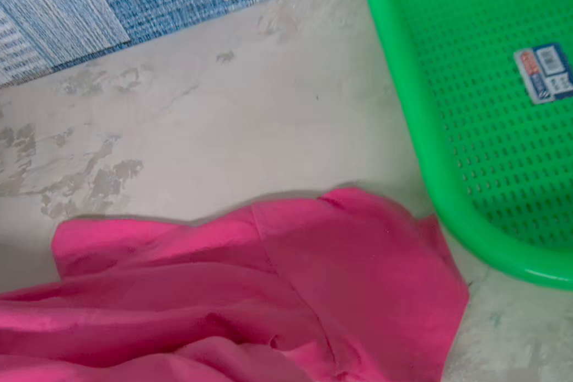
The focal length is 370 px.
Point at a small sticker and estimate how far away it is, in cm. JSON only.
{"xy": [547, 74], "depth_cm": 30.4}
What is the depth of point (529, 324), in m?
0.25
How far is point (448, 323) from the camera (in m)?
0.25
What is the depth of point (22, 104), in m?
0.50
